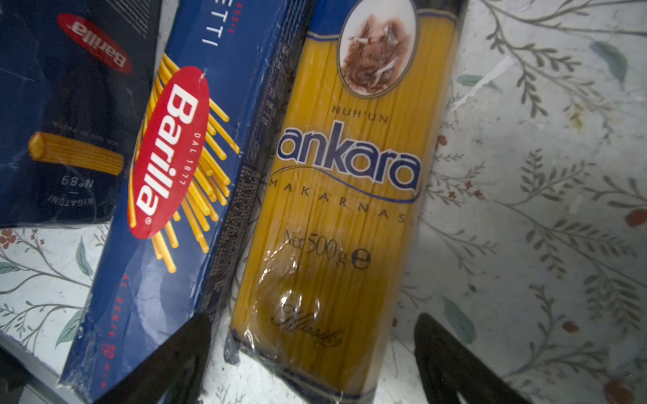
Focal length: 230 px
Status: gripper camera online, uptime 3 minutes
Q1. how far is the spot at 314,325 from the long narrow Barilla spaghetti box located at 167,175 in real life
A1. Approximately 3.9 in

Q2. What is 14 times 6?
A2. 84

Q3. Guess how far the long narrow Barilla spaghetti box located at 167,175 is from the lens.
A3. Approximately 4.4 in

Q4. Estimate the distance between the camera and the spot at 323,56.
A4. Approximately 4.8 in

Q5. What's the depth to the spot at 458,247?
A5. Approximately 4.9 in

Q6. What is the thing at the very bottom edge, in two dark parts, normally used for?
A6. Gripping and picking up objects

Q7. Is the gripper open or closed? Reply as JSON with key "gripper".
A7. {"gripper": "open"}

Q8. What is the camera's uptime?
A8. 3 minutes

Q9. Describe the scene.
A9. Three packages of pasta lie side by side on a pale surface with a leafy floral pattern. Two are dark blue with red oval logos, and the third is a clear packet showing long yellow strands. Two dark, blurry gripper fingers reach in from the bottom edge.

